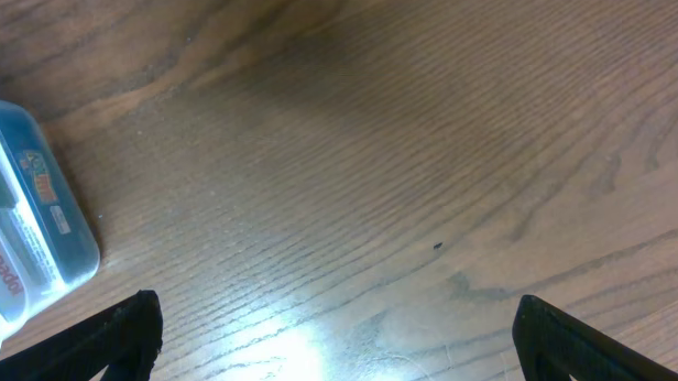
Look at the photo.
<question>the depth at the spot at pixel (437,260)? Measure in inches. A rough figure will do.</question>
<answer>9in from the camera.</answer>
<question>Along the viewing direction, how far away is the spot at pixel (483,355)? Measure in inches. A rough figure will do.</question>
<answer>It's about 10in away.</answer>
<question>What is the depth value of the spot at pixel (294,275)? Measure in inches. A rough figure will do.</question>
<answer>I'd say 9in.</answer>
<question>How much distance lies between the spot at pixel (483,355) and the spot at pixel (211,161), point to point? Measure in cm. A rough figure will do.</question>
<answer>I get 22cm.</answer>
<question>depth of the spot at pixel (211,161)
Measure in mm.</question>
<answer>The spot at pixel (211,161) sits about 218mm away.</answer>
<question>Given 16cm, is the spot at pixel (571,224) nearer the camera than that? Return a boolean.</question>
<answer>false</answer>
